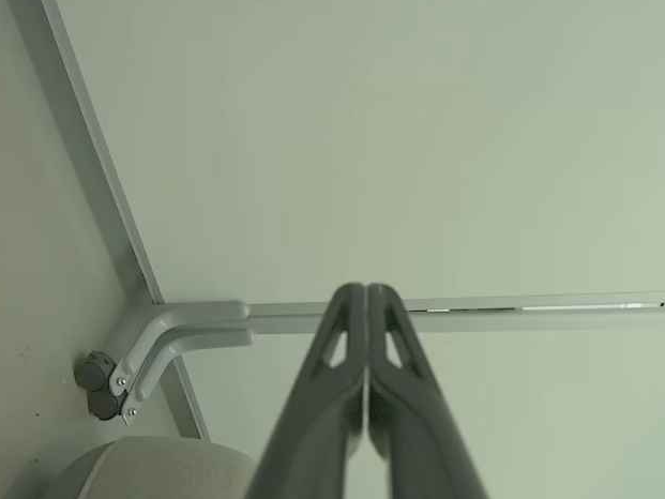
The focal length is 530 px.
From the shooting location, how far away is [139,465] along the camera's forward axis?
679 millimetres

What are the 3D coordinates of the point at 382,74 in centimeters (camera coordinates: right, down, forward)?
(7.1, -23.6, 71.8)

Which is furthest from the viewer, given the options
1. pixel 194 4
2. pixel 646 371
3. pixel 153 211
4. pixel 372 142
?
pixel 646 371

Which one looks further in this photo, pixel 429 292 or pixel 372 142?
pixel 429 292

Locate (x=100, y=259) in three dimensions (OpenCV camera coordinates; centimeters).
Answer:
(-39.6, 1.8, 91.6)

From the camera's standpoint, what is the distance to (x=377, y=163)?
79.1 centimetres

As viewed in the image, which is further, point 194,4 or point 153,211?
point 153,211

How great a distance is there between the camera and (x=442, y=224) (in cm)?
84.0

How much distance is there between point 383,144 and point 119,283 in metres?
0.550

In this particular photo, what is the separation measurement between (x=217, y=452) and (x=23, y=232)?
1.324ft

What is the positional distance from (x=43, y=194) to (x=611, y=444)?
1.194 metres

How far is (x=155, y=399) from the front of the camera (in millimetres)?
1082

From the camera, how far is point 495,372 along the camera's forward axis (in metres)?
1.009

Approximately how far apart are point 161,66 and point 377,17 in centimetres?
30.1

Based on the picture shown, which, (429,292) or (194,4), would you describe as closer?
(194,4)

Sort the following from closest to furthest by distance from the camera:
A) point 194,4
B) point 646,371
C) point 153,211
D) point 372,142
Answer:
point 194,4, point 372,142, point 153,211, point 646,371

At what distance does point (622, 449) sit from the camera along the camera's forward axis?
1.107 meters

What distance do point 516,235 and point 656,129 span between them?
0.244 metres

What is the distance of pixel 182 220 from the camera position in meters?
0.875

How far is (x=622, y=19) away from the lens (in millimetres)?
650

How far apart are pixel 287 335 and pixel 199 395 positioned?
27.0 cm

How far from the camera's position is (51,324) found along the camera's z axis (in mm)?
784

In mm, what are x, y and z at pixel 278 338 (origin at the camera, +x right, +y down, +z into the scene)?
(-98, 172, 1006)
